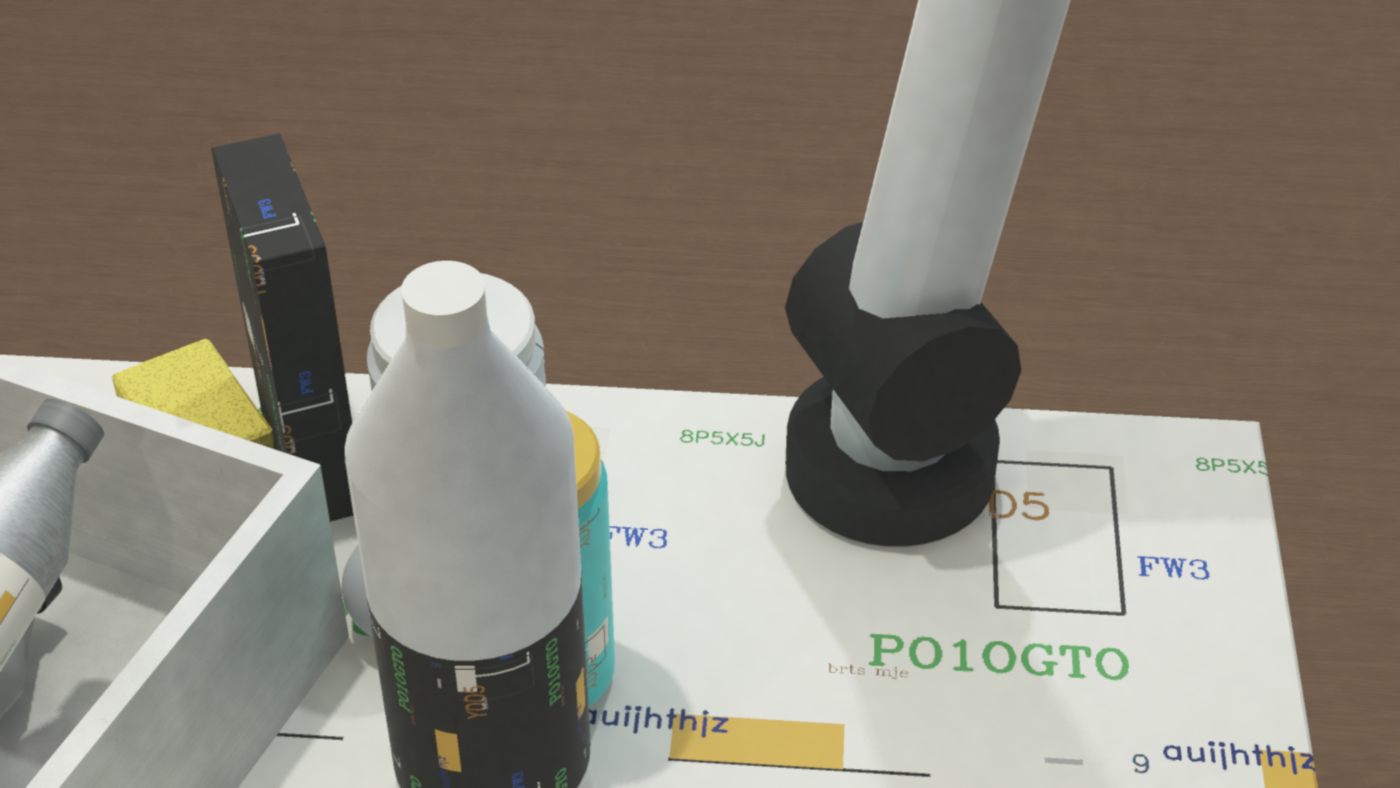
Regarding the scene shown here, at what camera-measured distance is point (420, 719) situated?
35.03 inches

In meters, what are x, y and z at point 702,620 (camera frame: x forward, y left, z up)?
(1.074, -0.001, -0.112)

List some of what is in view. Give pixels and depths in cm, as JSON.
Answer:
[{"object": "box", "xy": [287, 308], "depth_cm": 101.9}]

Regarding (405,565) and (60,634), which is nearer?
(405,565)

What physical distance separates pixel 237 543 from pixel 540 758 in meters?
0.166

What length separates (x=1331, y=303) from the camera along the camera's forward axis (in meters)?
2.181

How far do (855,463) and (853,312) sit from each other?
9.2 cm

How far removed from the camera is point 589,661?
1006mm

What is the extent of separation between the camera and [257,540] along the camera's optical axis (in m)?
0.949

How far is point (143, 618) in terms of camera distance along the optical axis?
1070 millimetres

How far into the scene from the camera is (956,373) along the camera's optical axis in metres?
1.043

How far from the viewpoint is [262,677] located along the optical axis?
3.249ft

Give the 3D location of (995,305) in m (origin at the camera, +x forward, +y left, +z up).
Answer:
(2.178, -0.298, 0.089)

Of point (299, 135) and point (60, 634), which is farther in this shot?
point (299, 135)

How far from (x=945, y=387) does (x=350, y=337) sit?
119.1 cm

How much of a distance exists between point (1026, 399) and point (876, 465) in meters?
1.004

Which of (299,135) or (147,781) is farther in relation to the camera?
(299,135)

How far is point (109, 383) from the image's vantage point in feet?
3.934
